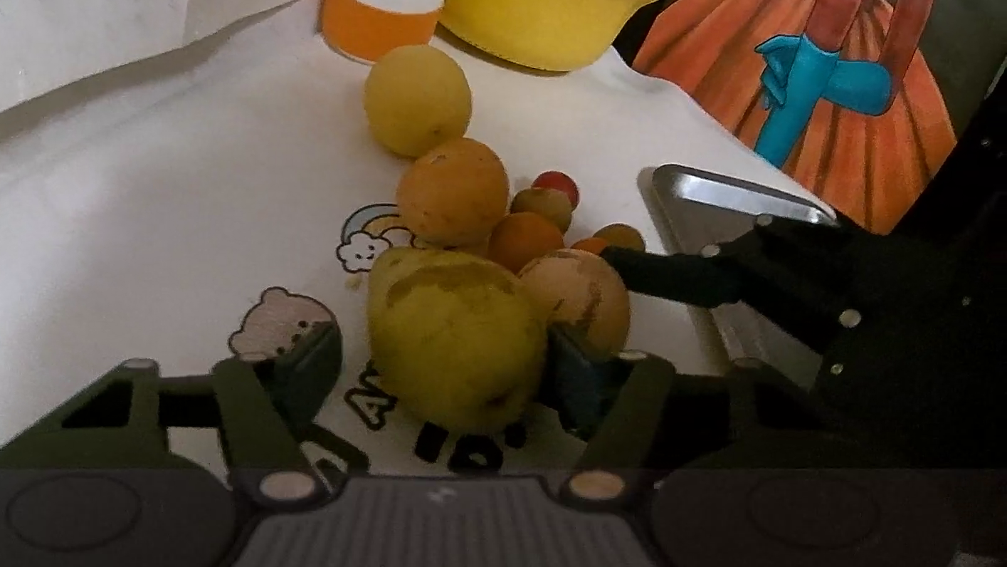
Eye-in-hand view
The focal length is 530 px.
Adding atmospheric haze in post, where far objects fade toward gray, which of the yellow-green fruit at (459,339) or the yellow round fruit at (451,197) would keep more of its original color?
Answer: the yellow-green fruit
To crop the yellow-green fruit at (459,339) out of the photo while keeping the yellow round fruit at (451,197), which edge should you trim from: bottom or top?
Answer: bottom
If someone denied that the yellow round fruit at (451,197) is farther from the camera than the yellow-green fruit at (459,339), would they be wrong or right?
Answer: wrong
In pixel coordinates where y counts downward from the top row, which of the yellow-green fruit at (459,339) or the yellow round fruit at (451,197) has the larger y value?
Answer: the yellow-green fruit
